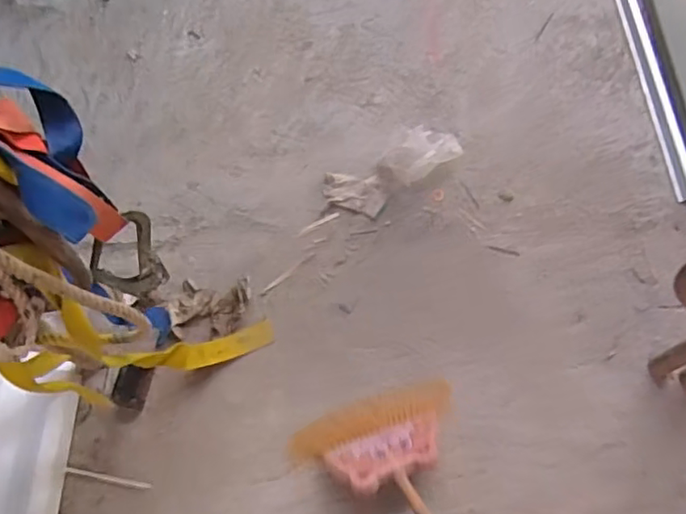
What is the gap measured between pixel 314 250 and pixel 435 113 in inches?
19.84

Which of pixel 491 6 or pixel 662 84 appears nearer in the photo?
pixel 662 84

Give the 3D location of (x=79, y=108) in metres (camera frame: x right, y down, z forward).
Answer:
(-0.684, -0.386, 1.562)

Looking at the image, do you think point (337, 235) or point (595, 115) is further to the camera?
point (595, 115)

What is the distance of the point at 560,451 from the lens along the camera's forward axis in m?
1.16

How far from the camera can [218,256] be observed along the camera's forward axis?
137.5cm

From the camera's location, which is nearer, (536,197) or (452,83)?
(536,197)

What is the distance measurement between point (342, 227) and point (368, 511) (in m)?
0.61

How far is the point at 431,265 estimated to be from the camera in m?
1.35

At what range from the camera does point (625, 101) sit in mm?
1523

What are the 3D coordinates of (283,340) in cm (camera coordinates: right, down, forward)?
(-12.8, 17.9, 128.7)

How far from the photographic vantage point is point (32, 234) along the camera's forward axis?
0.69 meters

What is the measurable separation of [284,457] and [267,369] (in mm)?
177

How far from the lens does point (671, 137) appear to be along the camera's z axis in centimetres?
145.5

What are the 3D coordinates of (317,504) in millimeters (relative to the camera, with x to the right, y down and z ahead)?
(-48, 478, 1154)

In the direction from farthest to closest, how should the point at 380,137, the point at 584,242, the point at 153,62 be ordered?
the point at 153,62
the point at 380,137
the point at 584,242

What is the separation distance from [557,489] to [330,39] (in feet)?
4.17

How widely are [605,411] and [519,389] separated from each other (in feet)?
0.56

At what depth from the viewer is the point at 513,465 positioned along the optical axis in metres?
1.17

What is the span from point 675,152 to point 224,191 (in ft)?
3.61

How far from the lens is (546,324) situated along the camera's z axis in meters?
1.29

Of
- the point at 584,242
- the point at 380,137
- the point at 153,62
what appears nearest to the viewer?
the point at 584,242

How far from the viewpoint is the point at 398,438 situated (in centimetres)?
111.9
